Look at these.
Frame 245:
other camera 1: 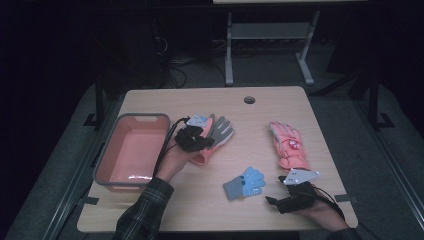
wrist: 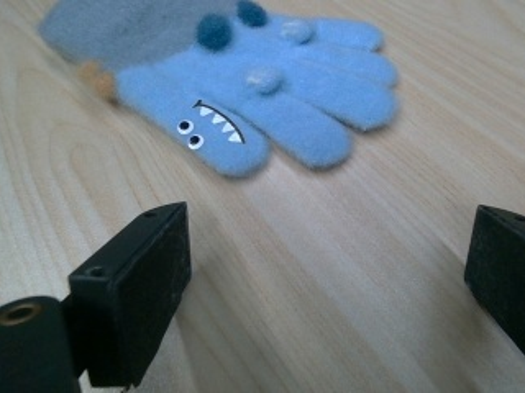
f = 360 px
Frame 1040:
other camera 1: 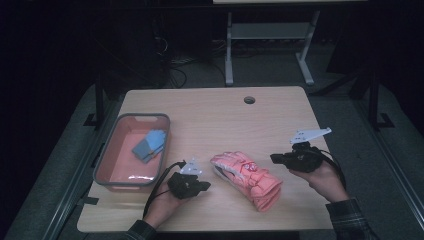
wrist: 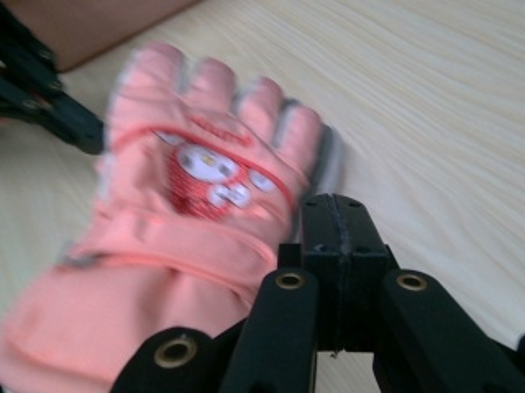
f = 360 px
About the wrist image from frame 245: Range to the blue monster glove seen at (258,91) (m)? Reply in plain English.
The camera is separated from the blue monster glove seen at (258,91) by 0.127 m.
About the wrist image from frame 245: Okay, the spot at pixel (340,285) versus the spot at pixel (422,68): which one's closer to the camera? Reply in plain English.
In the comparison between the spot at pixel (340,285) and the spot at pixel (422,68), the closer to the camera is the spot at pixel (340,285).
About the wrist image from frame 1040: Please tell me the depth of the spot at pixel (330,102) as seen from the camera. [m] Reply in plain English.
The distance between the lens and the spot at pixel (330,102) is 0.270 m.
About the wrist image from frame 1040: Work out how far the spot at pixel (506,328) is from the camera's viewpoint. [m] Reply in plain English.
Looking through the camera, the spot at pixel (506,328) is about 0.170 m away.
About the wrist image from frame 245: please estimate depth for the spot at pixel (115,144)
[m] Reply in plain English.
The spot at pixel (115,144) has a depth from the camera of 0.131 m.
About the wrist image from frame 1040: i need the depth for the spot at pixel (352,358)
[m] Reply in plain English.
By my estimate, the spot at pixel (352,358) is 0.179 m from the camera.
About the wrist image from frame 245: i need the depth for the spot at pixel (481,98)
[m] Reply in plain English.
Relative to the camera, the spot at pixel (481,98) sits at a depth of 0.129 m.
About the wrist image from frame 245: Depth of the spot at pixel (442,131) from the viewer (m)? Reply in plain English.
The depth of the spot at pixel (442,131) is 0.123 m.
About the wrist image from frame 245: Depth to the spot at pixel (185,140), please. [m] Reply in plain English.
The z-distance from the camera to the spot at pixel (185,140) is 0.121 m.
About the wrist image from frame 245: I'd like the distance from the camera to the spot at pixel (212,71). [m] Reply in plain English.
From where the picture was taken, the spot at pixel (212,71) is about 0.133 m away.
